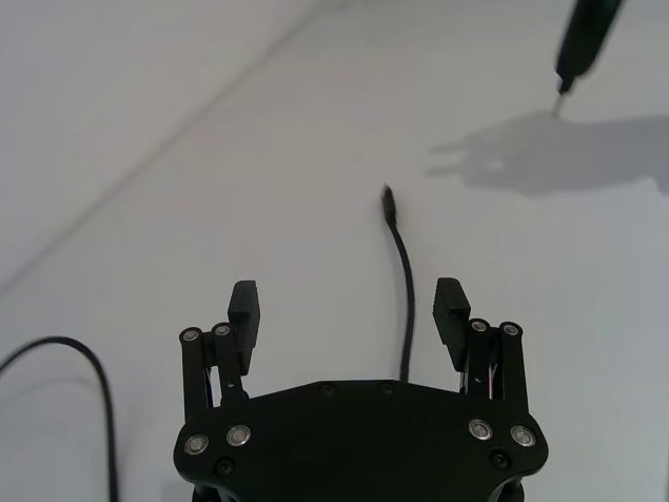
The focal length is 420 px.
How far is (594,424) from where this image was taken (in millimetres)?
180

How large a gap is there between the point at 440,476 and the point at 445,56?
16.87 inches

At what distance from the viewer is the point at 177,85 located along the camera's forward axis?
0.508 meters

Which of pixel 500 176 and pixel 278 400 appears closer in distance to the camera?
pixel 278 400

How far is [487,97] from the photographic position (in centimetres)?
35.5

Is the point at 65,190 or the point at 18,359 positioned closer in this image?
the point at 18,359

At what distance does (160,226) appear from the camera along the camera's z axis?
36.5 centimetres

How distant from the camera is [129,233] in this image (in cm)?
36.8

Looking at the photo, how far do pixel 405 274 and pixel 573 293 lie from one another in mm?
93

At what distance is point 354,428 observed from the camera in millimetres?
100

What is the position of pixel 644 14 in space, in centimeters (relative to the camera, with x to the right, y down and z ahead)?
(27.3, -20.9, 36.5)

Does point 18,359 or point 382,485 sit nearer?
point 382,485

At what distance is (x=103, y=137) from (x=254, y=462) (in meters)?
0.446

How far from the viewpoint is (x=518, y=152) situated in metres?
0.301

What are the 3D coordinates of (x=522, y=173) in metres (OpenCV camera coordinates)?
(0.130, -0.054, 0.287)

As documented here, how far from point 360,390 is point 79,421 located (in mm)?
210

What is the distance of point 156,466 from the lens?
212 mm
